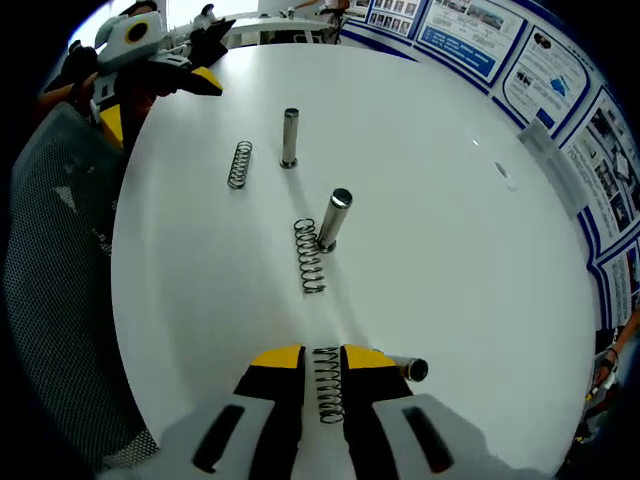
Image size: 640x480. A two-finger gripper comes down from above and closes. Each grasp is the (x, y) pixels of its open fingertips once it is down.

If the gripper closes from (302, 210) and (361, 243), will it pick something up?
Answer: Yes

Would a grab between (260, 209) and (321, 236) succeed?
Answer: No

